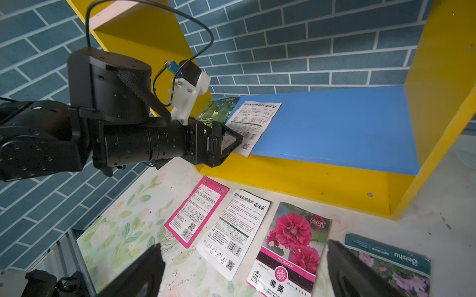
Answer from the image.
1. Which object has the larger distance to the gripper's fingertips, the pink-edged packet at [189, 219] or the blue board at [349, 128]?
the pink-edged packet
2. I need the white packet at [223, 244] at the crimson bloom at [306, 258]. Do I move it left or right in the picture?
right
3. If the robot picked up the blue board at [349, 128], which way would it have to carry it in the image to reach the white packet at [223, 244], down or up?
down
4. As seen in the frame, should the crimson bloom at [306, 258] be carried up or down to reach the blue board at [349, 128]?
up
